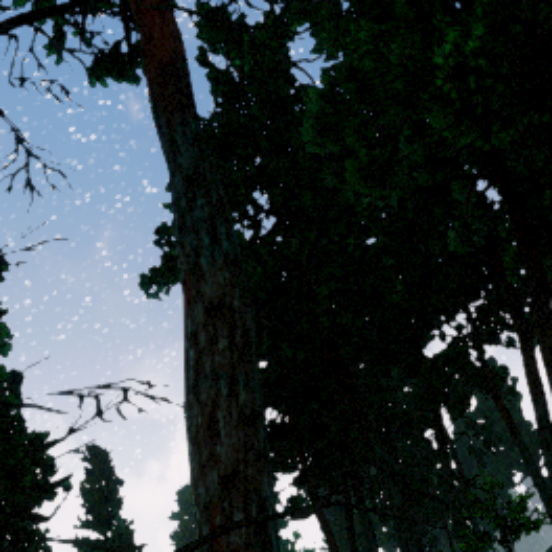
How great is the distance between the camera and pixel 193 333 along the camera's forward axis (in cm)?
983

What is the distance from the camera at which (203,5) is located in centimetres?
2106

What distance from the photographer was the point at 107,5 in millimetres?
22624

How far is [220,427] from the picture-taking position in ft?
29.5

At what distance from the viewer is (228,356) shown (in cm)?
950

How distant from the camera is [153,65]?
1248 cm

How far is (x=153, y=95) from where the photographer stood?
1227cm

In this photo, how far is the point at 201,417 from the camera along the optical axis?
9.15 m
